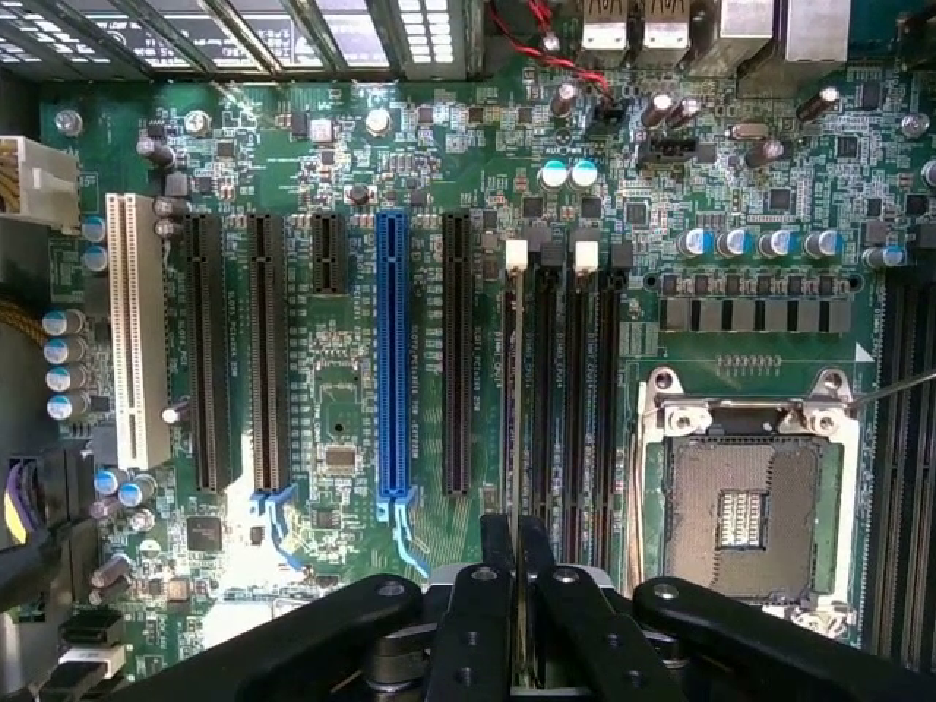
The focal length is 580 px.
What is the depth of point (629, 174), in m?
0.184
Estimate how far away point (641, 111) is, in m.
0.181
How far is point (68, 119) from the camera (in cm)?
18.4
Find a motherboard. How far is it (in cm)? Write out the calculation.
Location: (391, 313)
Opposite edges: (85, 379), (881, 342)
Size in pixels = sqrt((881 - 85)^2 + (379 - 342)^2) = 797 px
Actual size ≈ 26.4 cm
Distance from the camera = focal length * actual size / size in pixels = 580 * 26.4 / 797 = 19.2 cm
